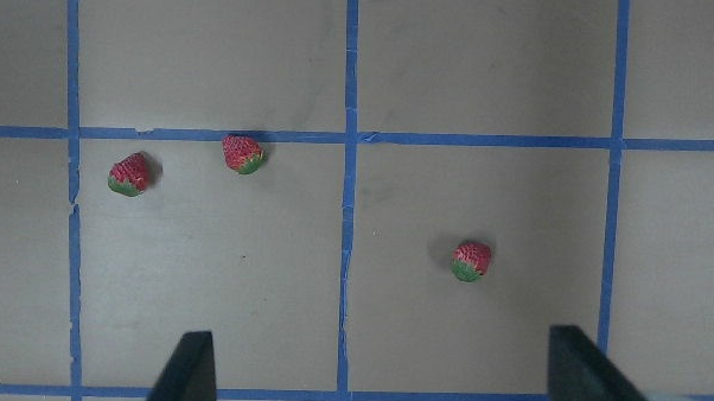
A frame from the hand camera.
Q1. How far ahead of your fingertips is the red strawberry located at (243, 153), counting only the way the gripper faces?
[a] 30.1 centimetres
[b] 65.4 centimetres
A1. a

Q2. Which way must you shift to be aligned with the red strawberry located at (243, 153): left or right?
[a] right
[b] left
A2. b

